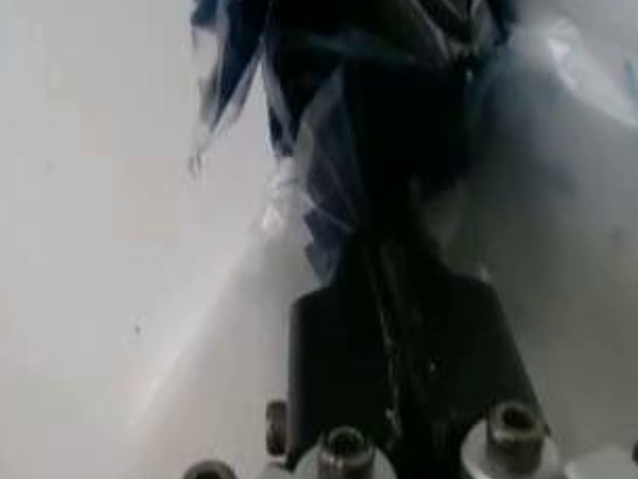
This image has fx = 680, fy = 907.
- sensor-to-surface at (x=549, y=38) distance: 0.122 meters.
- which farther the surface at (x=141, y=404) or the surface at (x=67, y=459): The surface at (x=67, y=459).
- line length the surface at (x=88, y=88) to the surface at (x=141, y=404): 0.086 meters.
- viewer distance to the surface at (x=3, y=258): 0.259 meters.
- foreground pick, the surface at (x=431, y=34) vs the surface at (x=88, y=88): The surface at (x=431, y=34).
